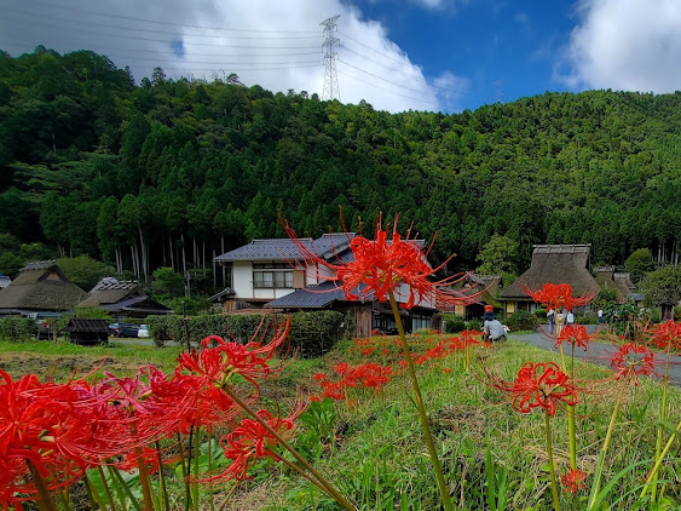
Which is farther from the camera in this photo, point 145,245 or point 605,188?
point 605,188

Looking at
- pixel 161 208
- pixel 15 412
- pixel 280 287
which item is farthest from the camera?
pixel 161 208

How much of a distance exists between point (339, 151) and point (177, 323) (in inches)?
2065

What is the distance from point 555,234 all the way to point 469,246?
12733mm

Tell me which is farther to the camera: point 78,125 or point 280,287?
point 78,125

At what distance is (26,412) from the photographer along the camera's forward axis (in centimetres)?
60

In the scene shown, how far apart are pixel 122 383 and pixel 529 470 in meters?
2.23

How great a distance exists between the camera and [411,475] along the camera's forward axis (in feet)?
7.63

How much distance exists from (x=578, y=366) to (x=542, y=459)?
373 cm

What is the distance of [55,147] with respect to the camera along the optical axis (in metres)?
53.7

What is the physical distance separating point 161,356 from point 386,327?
32.4 ft

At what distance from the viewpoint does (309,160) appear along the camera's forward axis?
190ft

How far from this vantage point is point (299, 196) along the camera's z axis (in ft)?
161

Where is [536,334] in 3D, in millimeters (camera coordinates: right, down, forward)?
(9999, 4034, 20216)

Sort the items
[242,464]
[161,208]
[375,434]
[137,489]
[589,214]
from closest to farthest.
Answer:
[242,464] → [137,489] → [375,434] → [161,208] → [589,214]

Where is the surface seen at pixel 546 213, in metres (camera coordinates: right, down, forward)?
(30.83, -6.25, 59.29)

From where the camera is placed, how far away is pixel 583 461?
2304 mm

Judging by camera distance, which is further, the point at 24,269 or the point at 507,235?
the point at 507,235

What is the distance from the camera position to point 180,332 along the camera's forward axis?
13778mm

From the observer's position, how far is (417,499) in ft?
6.95

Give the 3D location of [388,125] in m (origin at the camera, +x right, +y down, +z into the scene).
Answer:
(8.75, -23.09, 72.70)

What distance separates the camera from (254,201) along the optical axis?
45.1 m

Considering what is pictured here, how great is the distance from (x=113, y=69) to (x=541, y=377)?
80.7 meters
